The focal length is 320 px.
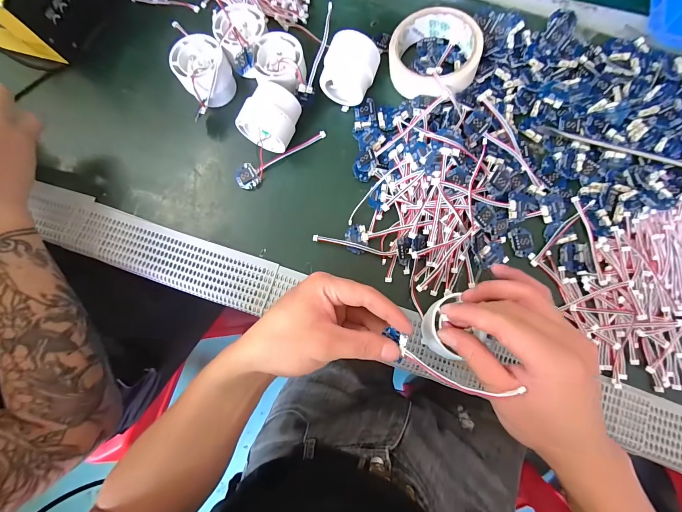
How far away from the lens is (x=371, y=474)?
36.1 centimetres

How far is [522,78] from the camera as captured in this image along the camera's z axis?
0.338m

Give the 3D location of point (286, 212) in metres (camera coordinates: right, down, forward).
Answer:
(-0.059, -0.048, 0.345)

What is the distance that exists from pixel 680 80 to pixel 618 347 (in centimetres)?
29.5

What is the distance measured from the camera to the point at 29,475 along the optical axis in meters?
0.270

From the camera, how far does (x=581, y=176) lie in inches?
12.57

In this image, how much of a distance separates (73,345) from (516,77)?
0.522m

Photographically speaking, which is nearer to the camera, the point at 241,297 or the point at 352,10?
the point at 241,297

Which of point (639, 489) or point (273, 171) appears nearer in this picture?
point (639, 489)

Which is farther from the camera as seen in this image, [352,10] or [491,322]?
[352,10]

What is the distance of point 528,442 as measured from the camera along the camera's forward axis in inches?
8.24

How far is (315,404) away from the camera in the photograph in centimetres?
43.8

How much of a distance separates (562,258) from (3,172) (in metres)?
0.527

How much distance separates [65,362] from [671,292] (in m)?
0.567

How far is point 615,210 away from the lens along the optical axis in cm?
31.2

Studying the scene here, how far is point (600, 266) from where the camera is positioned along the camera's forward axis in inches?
12.02

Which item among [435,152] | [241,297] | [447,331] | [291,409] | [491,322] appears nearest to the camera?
[491,322]

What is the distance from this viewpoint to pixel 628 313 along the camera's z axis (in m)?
0.292

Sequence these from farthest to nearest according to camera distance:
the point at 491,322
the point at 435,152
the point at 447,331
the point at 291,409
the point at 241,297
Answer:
the point at 291,409
the point at 241,297
the point at 435,152
the point at 447,331
the point at 491,322

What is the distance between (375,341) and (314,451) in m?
0.236

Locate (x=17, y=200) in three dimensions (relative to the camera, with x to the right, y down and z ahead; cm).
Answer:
(-29.8, -5.1, 29.9)

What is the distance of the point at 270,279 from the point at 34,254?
0.207 m

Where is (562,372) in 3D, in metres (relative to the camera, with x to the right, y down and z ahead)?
(0.132, 0.069, 0.186)
